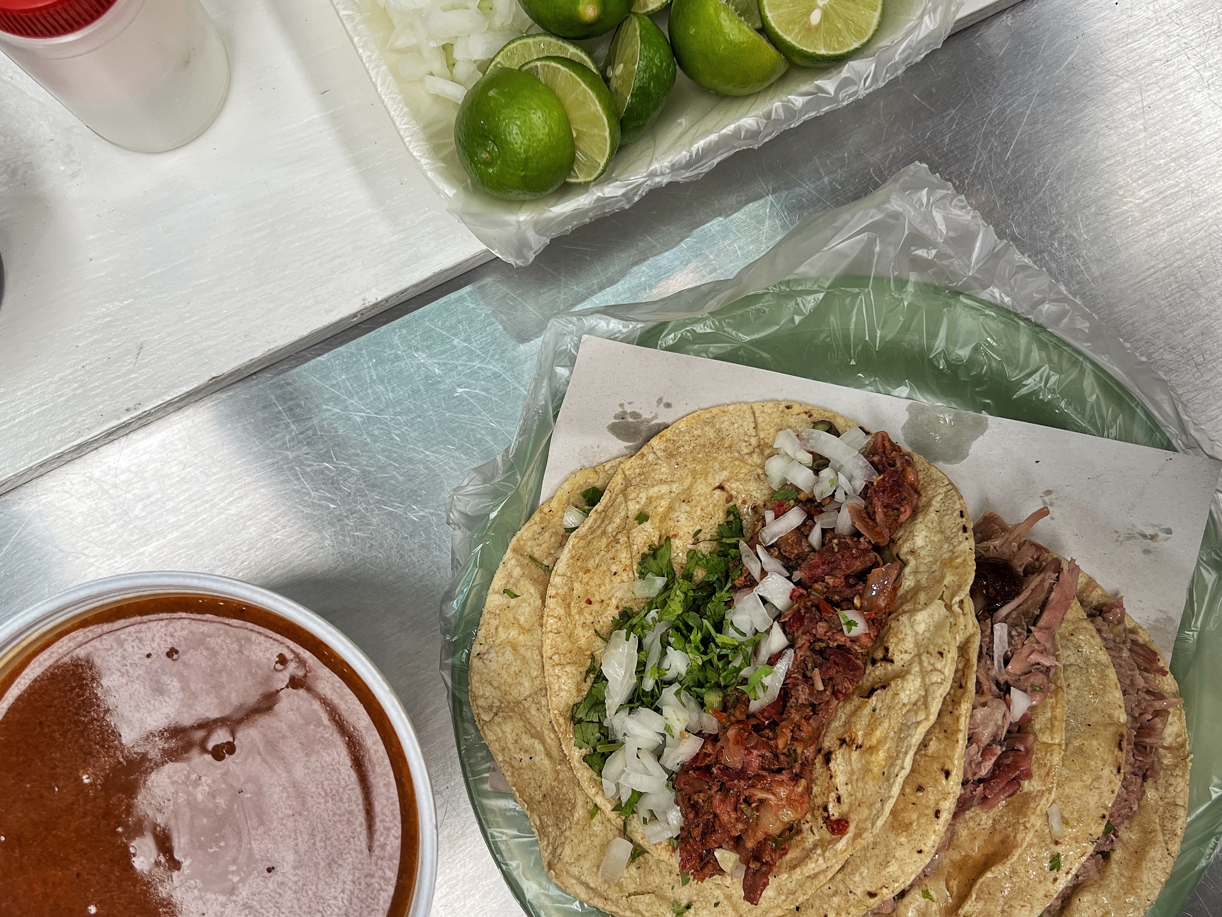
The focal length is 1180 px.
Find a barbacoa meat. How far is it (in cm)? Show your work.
Location: (812, 688)
Edges: (706, 877), (898, 448)
Span in pixels = √((898 - 706)² + (877 - 448)²) = 470 px
Real span ≈ 13.4 cm
Distance from the camera = focal length × real span / span in pixels = 1180 × 13.4 / 470 = 33.6 cm
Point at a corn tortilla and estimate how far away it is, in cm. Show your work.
Location: (894, 667)
Edges: (641, 453), (894, 800)
Span in pixels = √((894 - 641)² + (800 - 453)²) = 429 px
Real span ≈ 12.2 cm
Distance from the camera = focal length × real span / span in pixels = 1180 × 12.2 / 429 = 33.6 cm
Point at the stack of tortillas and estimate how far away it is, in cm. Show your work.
Location: (870, 757)
Edges: (498, 574), (1155, 894)
Span in pixels = √((1155 - 498)² + (894 - 574)²) = 731 px
Real span ≈ 20.9 cm
Distance from the camera = focal length × real span / span in pixels = 1180 × 20.9 / 731 = 33.7 cm
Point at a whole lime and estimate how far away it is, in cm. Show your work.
Location: (514, 136)
Edges: (488, 73), (540, 196)
Span in pixels = √((540 - 488)² + (196 - 73)²) = 134 px
Real span ≈ 3.7 cm
Distance from the camera = focal length × real span / span in pixels = 1180 × 3.7 / 134 = 32.6 cm
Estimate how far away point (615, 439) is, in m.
0.365
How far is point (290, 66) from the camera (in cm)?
37.6
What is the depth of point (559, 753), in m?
0.359
